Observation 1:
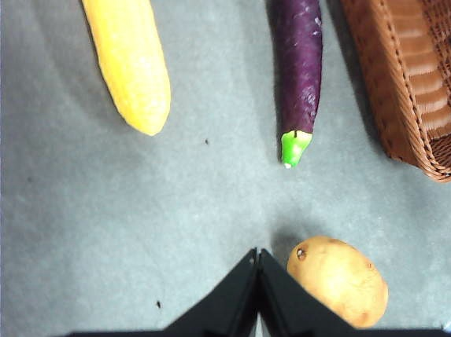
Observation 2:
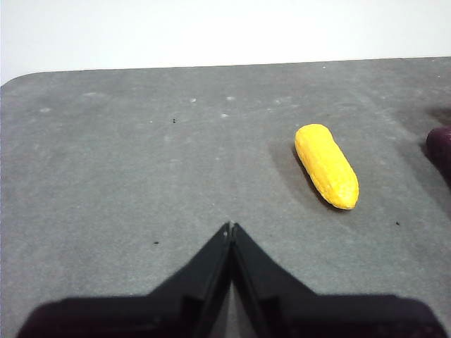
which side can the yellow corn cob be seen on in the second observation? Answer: right
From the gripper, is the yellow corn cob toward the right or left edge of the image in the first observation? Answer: left
